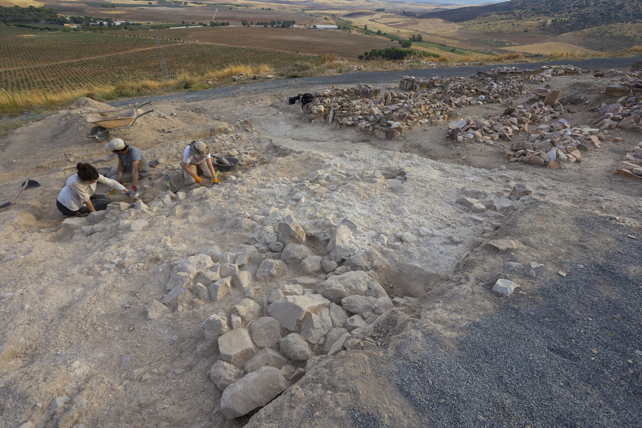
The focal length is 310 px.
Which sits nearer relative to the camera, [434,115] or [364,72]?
[434,115]

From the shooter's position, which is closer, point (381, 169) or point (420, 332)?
point (420, 332)

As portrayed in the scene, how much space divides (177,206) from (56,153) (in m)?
5.27

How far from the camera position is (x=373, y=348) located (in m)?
2.24

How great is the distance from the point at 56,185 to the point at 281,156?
4.40 m

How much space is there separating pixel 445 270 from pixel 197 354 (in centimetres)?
252

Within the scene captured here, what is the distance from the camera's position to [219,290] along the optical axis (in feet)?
10.4

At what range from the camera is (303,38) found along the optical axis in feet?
157

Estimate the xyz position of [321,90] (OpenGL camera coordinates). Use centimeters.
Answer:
(1, 470, -1195)

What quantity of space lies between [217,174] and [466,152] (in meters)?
5.14

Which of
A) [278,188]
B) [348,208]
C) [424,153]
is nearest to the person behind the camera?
[348,208]

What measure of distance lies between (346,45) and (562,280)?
1737 inches

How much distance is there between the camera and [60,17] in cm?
6900

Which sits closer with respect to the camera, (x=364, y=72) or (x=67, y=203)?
(x=67, y=203)

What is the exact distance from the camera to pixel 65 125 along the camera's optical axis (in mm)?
8586

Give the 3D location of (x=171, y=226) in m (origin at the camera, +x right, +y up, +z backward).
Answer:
(-2.07, -0.18, -4.32)

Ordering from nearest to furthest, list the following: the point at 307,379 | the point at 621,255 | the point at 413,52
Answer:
the point at 307,379 → the point at 621,255 → the point at 413,52

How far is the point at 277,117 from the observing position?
9.96 m

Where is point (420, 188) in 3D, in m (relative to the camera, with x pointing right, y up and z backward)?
(1.57, 0.41, -4.95)

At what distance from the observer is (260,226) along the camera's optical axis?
4.21 metres

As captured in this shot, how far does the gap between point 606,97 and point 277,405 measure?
39.1 ft

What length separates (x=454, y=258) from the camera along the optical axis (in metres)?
3.47

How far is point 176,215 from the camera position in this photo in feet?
15.3
